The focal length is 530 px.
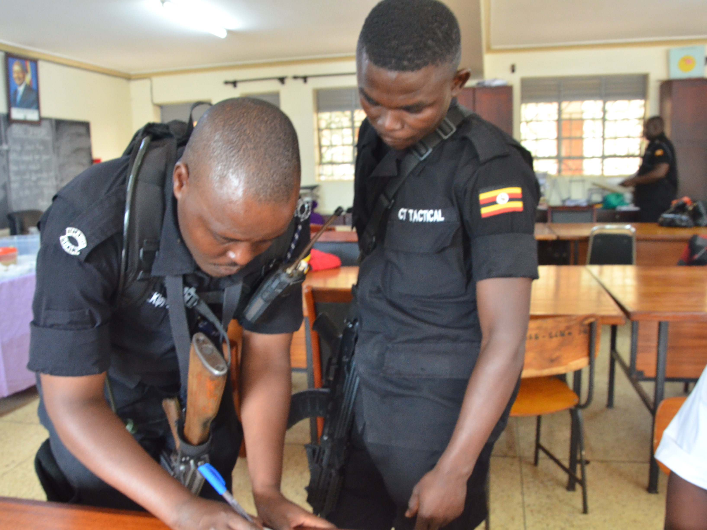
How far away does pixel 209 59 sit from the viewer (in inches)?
330

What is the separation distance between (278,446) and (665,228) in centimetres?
429

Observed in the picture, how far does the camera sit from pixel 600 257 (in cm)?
369

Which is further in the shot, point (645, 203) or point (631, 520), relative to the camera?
point (645, 203)

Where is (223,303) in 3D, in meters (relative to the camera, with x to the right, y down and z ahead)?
(-0.25, 0.07, 1.01)

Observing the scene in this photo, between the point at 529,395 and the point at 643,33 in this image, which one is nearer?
the point at 529,395

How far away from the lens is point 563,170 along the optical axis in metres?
8.33

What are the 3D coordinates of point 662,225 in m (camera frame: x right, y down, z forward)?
(2.59, -0.34, 4.43)

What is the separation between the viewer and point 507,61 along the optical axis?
8.01 metres

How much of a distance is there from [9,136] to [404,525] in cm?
726

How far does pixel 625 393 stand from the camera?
312cm

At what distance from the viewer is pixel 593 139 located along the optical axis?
8.18m

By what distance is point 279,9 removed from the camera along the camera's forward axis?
5.90 meters

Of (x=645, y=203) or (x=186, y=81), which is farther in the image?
(x=186, y=81)

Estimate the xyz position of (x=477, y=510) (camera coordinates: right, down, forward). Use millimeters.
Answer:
(278, 549, 1186)

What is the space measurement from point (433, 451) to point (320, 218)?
14.5 ft

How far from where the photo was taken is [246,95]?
8.74m

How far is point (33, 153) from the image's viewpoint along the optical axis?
6.93 metres

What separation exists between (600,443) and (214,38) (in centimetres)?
679

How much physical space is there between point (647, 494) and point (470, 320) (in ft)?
5.46

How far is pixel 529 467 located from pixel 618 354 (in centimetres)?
74

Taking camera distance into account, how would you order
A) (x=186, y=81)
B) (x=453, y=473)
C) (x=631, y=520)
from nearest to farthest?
(x=453, y=473) → (x=631, y=520) → (x=186, y=81)

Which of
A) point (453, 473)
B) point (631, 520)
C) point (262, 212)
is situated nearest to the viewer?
point (262, 212)
